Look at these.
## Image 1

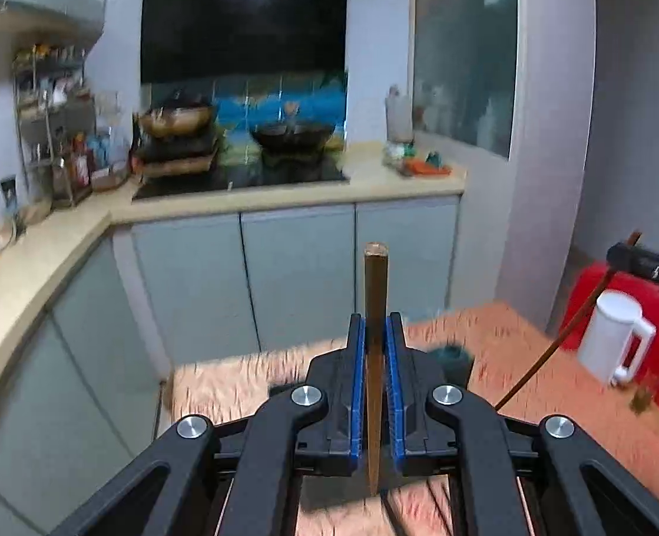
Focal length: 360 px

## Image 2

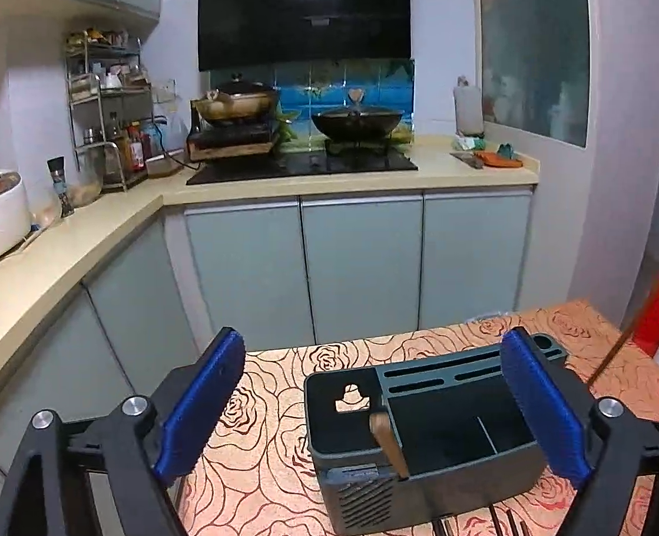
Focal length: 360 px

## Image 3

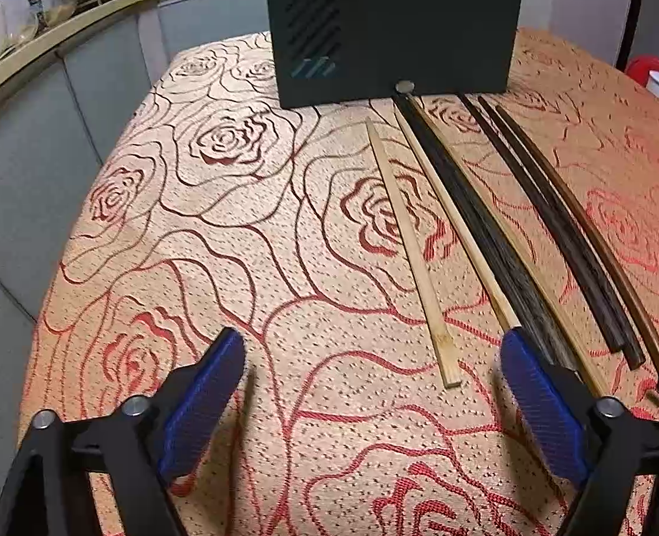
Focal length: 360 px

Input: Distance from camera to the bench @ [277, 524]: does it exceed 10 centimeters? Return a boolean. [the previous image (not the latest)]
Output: true
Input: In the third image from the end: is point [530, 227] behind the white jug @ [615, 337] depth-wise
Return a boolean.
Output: true
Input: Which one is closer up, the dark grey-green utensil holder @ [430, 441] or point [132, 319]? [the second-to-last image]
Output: the dark grey-green utensil holder @ [430, 441]
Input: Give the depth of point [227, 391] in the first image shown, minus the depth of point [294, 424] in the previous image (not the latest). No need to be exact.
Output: 12 centimeters
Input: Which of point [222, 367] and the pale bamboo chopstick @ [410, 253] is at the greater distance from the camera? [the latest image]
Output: the pale bamboo chopstick @ [410, 253]
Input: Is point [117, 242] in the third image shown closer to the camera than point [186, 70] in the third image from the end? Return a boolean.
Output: true
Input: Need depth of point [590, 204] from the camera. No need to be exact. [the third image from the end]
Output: ~189 centimeters
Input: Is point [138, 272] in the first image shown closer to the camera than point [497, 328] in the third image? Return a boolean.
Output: false
